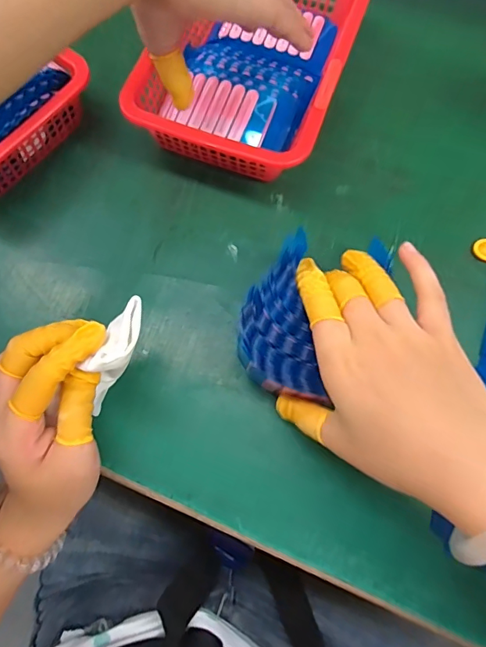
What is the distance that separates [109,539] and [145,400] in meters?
0.239

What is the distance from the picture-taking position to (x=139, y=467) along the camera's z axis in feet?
1.072

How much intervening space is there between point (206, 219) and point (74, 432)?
7.97 inches

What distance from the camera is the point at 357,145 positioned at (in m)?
0.400

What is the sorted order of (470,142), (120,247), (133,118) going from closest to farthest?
(133,118) < (120,247) < (470,142)

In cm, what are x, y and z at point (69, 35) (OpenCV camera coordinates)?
(-8.3, -13.8, 19.2)

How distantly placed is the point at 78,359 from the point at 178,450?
0.380ft

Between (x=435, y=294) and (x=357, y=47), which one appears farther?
(x=357, y=47)

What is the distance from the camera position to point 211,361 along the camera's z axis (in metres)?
0.346

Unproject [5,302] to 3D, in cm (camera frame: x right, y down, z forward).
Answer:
(-19.4, -1.7, 34.9)

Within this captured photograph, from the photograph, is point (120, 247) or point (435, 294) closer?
point (435, 294)

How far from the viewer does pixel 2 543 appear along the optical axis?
27.8 cm

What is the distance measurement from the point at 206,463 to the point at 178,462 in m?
0.020

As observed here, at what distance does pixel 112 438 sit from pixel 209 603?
0.210 metres

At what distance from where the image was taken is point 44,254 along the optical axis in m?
0.364

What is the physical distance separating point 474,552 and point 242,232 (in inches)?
10.02

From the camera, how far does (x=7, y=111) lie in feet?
1.025

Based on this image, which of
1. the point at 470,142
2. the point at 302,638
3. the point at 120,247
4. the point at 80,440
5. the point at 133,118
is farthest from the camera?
the point at 302,638

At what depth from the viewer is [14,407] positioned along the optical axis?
0.246 metres

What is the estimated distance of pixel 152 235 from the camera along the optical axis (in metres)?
0.371

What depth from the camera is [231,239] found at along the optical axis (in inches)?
14.68

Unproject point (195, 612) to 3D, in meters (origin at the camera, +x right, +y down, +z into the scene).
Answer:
(-0.042, 0.239, 0.409)

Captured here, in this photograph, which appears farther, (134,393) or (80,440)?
(134,393)
